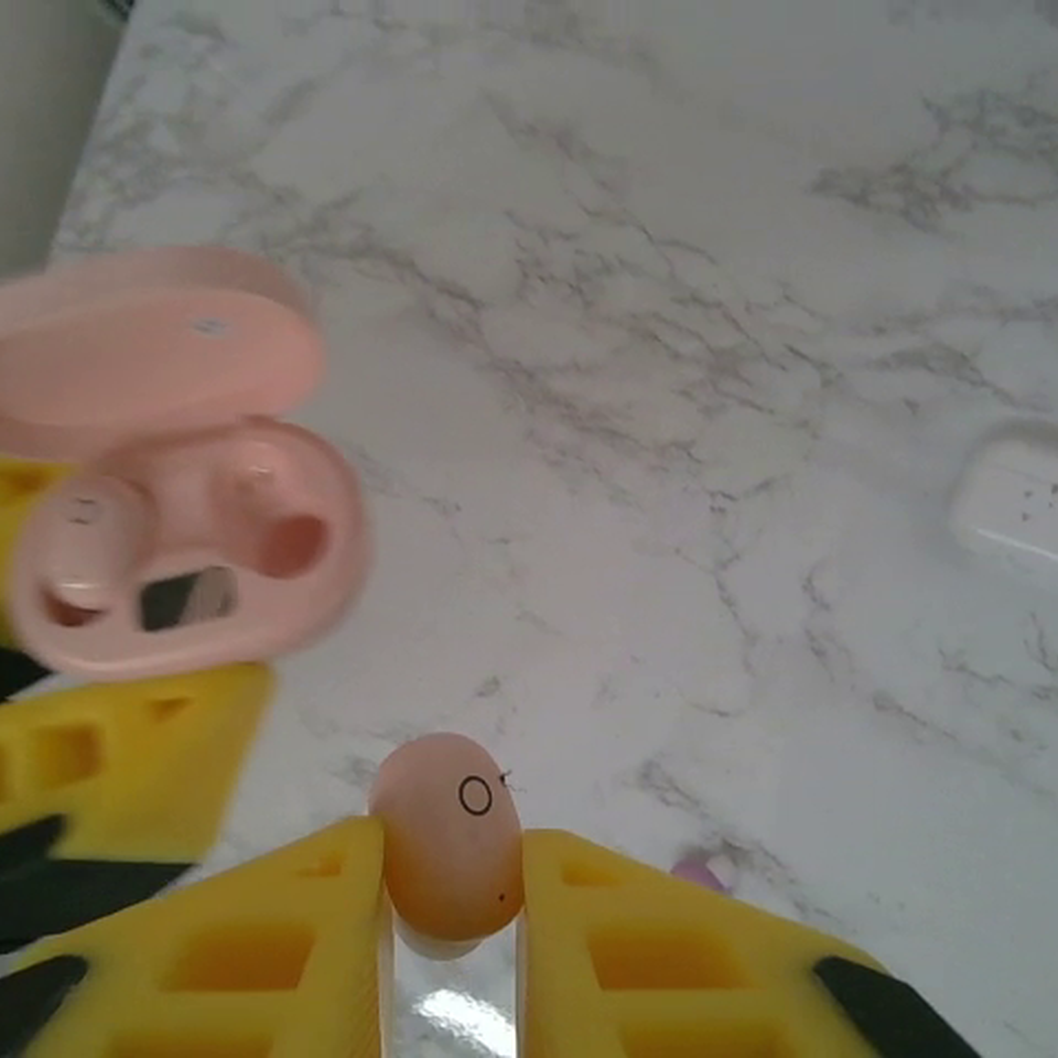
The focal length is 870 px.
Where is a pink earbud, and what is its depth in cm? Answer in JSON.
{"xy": [446, 847], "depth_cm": 8.6}
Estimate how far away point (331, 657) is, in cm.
46.1
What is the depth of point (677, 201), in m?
0.420
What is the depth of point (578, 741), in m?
0.387
